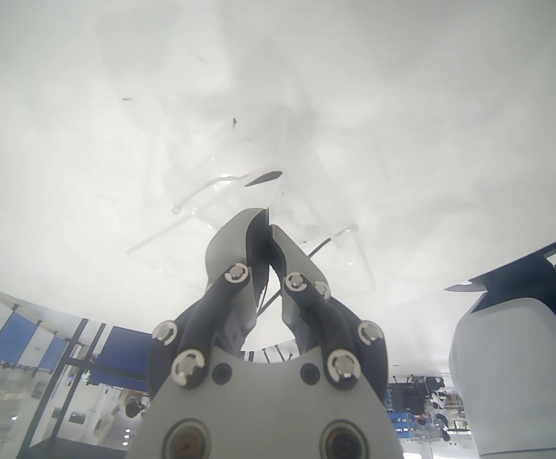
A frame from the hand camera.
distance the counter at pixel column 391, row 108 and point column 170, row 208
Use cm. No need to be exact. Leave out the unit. 13
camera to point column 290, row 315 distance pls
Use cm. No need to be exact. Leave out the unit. 9
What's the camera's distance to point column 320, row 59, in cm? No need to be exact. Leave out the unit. 7
